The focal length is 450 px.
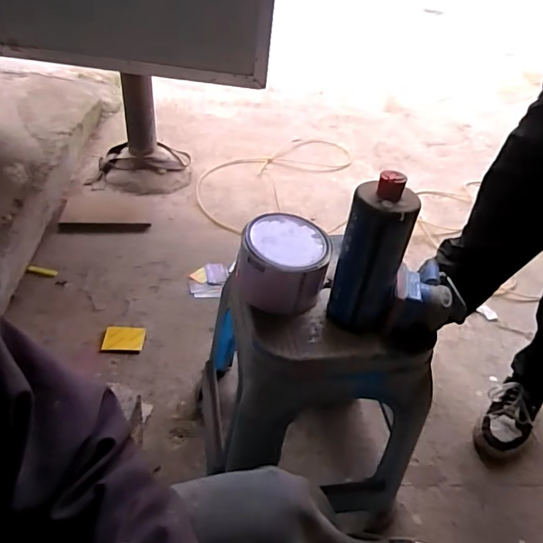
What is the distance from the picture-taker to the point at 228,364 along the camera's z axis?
43.87 inches

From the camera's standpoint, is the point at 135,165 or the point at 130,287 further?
the point at 135,165

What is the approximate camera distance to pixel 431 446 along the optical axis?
1.049 meters

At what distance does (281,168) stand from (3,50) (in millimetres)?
1067

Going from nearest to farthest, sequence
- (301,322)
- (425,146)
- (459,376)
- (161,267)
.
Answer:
(301,322) < (459,376) < (161,267) < (425,146)

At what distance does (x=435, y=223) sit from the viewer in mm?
1690

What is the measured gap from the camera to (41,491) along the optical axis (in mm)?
347

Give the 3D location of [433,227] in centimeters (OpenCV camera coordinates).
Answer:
(59.5, -16.6, 167.6)

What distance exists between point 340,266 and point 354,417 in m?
0.594

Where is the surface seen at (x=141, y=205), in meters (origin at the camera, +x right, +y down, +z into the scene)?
(-0.459, -0.235, 1.572)

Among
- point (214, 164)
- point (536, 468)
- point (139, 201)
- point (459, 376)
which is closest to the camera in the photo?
point (536, 468)

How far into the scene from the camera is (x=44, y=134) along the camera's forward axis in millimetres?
1562

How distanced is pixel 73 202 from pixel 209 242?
500mm

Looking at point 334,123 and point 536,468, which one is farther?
point 334,123

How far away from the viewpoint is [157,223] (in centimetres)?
151.2

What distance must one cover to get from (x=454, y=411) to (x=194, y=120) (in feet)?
5.537

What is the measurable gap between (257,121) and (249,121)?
4.6cm

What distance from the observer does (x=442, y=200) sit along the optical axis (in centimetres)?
184.9

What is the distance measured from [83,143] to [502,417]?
1705 millimetres

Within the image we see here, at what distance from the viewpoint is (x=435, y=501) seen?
952 millimetres

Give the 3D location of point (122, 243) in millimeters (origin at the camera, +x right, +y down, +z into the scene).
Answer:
(-468, -91, 1406)

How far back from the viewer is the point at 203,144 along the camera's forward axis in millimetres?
1958

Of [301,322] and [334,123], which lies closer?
[301,322]
